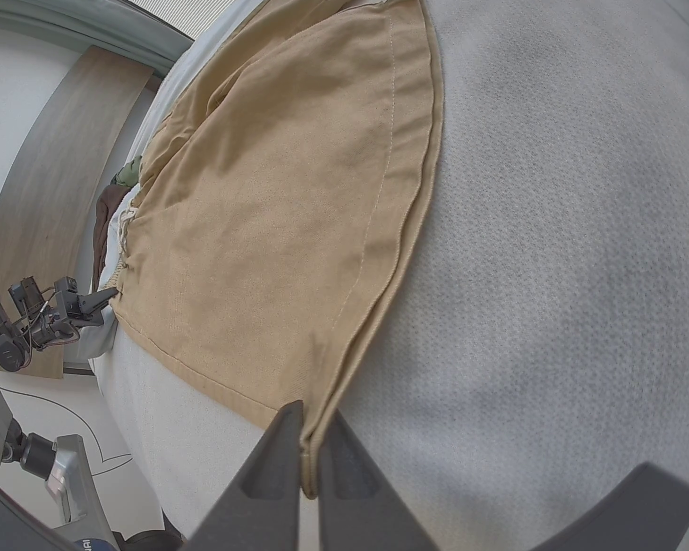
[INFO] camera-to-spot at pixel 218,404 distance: 12.9 centimeters
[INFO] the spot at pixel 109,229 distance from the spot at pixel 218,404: 49.3 centimeters
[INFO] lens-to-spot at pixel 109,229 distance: 35.7 centimeters
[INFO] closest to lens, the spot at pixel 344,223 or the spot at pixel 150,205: The spot at pixel 344,223
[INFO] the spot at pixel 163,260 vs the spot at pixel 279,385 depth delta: 9.8 centimeters
